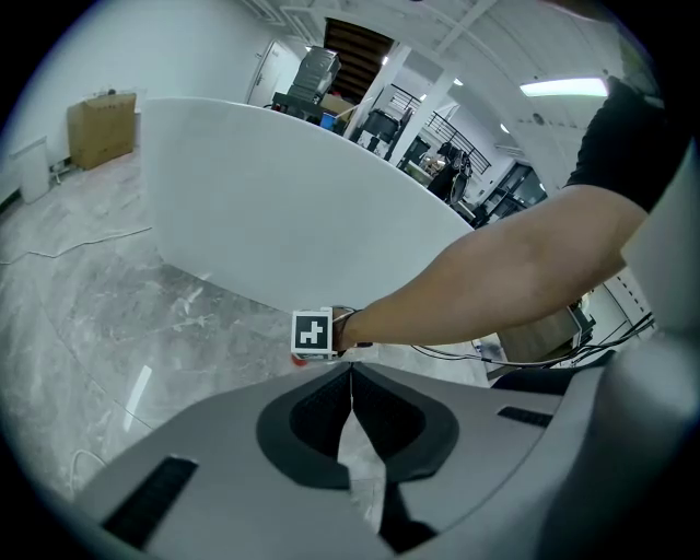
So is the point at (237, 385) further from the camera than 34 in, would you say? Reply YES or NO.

NO

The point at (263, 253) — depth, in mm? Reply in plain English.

Seen from the camera, the point at (263, 253) lies at a depth of 406 mm.

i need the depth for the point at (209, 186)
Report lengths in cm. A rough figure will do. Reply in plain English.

The point at (209, 186) lies at roughly 28 cm from the camera.

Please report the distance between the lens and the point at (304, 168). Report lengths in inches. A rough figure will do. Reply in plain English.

The camera sees the point at (304, 168) at a depth of 10 in.

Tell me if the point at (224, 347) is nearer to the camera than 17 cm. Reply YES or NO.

NO

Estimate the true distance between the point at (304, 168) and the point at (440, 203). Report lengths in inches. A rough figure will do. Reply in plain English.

The vector from the point at (304, 168) to the point at (440, 203) has a length of 11 in.

